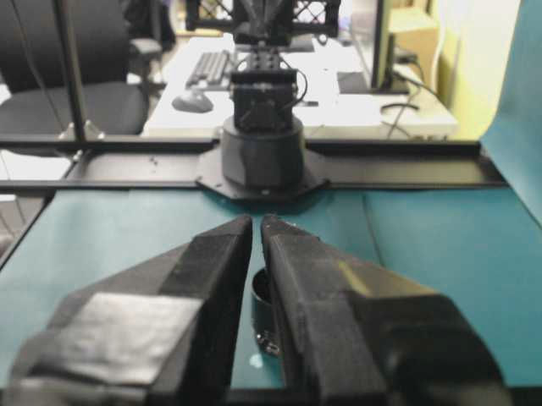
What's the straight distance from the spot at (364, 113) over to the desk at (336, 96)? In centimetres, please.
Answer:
About 14.6 centimetres
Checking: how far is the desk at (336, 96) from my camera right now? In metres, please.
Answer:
About 1.336 metres
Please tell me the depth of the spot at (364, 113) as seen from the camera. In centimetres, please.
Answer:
About 121.8 centimetres
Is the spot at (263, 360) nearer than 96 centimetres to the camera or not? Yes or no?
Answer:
Yes
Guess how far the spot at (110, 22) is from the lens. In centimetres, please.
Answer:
About 183.7 centimetres
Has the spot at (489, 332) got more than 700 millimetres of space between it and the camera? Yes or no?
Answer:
No
